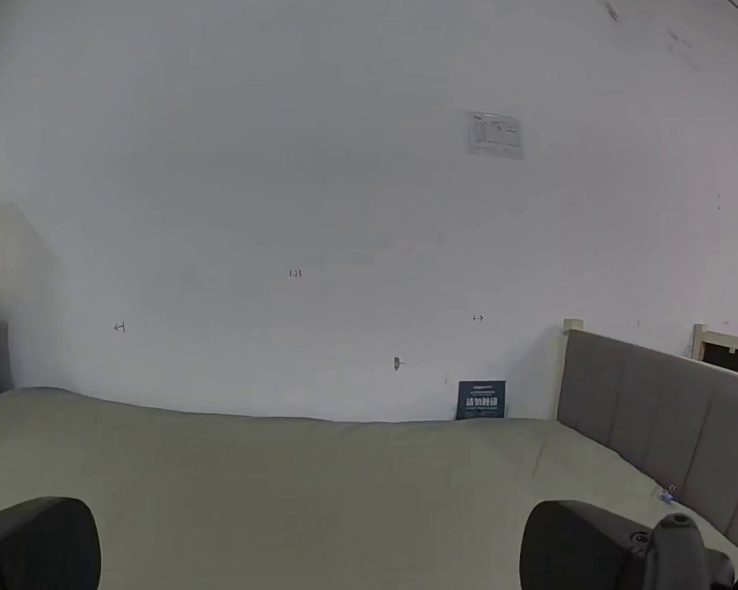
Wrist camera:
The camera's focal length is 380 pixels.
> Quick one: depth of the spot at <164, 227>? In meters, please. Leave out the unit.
1.14
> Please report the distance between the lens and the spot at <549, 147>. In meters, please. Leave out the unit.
1.26
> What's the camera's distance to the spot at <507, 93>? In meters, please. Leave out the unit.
1.23
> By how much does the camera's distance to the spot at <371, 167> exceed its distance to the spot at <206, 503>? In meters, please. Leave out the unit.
0.58
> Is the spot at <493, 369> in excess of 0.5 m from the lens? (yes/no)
yes
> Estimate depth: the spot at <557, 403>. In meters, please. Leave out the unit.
1.24
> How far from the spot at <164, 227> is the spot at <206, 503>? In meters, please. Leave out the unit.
0.91
